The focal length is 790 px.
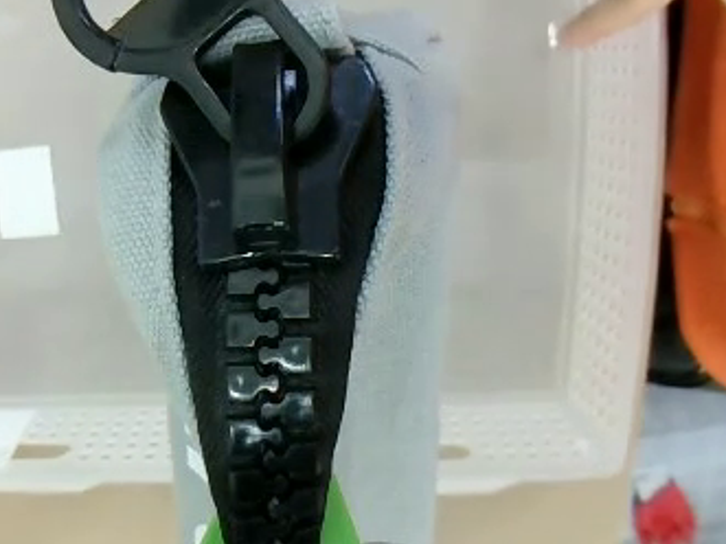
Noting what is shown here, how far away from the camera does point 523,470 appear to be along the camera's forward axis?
397mm

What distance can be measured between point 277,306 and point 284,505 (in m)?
0.030

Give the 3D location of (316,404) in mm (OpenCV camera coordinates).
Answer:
(-6, 18, 109)

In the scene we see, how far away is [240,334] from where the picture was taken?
10.5 centimetres

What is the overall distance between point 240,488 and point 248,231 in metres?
0.037

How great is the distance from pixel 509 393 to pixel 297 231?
0.377 m

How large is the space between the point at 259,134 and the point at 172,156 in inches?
0.58

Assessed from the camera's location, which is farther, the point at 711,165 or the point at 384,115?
the point at 711,165

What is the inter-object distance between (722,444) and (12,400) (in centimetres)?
147.1

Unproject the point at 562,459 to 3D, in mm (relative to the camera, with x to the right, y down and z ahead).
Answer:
(107, 98, 405)

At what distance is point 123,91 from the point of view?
0.402 metres

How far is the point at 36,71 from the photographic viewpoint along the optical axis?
39.6 cm

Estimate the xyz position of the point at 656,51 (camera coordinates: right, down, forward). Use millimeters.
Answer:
(140, -103, 351)

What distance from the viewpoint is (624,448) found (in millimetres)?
394

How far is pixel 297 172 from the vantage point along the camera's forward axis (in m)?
0.107

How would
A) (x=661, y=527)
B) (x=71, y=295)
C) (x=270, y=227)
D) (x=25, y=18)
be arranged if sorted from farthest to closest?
(x=661, y=527)
(x=71, y=295)
(x=25, y=18)
(x=270, y=227)

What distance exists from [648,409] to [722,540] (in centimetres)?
41.5

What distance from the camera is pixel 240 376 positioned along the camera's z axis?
0.106 metres

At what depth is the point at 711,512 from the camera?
1567 millimetres

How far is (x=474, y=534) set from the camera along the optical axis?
0.486 m

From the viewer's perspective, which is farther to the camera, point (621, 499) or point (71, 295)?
point (621, 499)

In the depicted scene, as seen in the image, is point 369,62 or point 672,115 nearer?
point 369,62

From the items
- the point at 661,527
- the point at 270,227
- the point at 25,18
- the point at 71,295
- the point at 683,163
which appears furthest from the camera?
the point at 661,527
